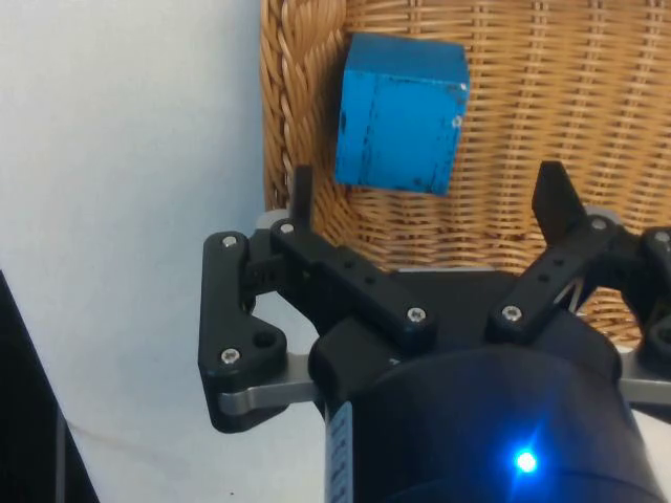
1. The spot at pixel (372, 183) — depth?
27.1 cm
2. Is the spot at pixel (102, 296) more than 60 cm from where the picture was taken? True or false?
false
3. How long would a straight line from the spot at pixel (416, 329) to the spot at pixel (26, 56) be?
27.7 cm
